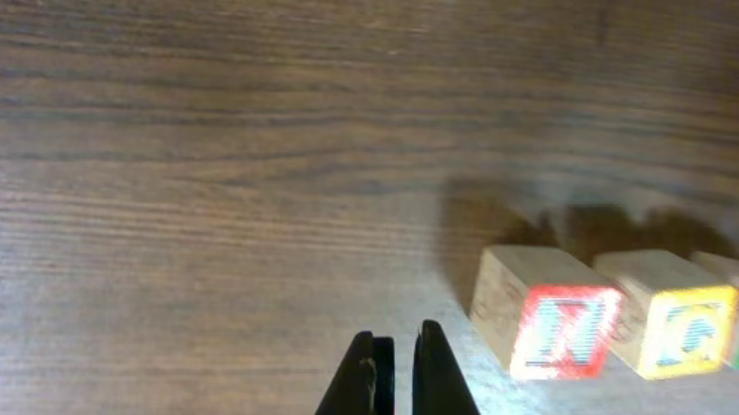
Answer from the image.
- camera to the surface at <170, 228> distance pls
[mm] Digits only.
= 137
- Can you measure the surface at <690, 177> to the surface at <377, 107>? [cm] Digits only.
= 11.7
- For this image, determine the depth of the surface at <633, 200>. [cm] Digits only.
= 16.4
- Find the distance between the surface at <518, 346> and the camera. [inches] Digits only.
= 5.4
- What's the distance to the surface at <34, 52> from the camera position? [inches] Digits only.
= 4.7
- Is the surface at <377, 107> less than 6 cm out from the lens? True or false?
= False.
